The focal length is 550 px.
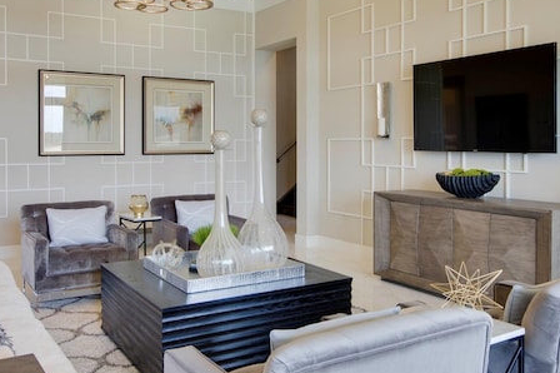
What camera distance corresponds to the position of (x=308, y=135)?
21.3 feet

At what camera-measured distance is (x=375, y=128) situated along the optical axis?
18.8 feet

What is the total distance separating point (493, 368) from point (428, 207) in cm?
259

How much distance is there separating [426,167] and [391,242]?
81 centimetres

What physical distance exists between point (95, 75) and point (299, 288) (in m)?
4.31

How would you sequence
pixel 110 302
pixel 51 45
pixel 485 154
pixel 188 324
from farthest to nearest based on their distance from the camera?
1. pixel 51 45
2. pixel 485 154
3. pixel 110 302
4. pixel 188 324

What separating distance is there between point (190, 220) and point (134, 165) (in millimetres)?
1804

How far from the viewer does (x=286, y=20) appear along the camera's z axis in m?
6.71

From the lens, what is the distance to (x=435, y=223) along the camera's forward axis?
14.7 ft

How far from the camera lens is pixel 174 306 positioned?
264 centimetres

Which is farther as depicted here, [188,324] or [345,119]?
[345,119]

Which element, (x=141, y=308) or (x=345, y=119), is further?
(x=345, y=119)

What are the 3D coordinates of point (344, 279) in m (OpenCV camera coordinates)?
(0.37, 0.53, 3.17)

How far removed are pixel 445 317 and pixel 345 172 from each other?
4.65 meters

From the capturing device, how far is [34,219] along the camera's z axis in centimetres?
451

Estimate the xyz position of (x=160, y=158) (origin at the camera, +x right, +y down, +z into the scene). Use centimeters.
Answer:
(-147, -35, 674)

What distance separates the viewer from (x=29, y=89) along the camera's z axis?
232 inches

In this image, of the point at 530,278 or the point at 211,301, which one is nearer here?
the point at 211,301

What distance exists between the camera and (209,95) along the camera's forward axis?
7042mm

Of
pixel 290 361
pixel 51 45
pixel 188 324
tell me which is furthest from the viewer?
pixel 51 45

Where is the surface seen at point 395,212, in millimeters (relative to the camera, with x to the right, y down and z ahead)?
(1017, 222, 4872)

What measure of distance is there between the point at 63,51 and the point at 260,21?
256cm

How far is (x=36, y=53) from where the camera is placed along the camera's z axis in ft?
19.4
